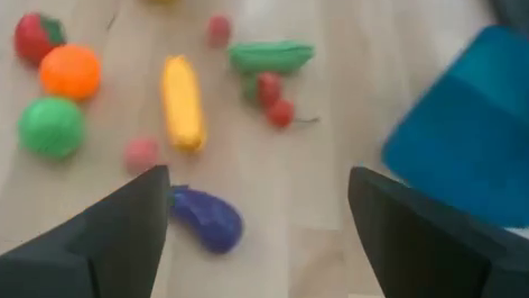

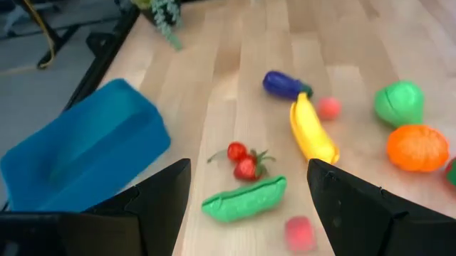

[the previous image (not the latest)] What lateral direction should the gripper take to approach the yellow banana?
left
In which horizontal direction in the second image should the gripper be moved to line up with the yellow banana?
right
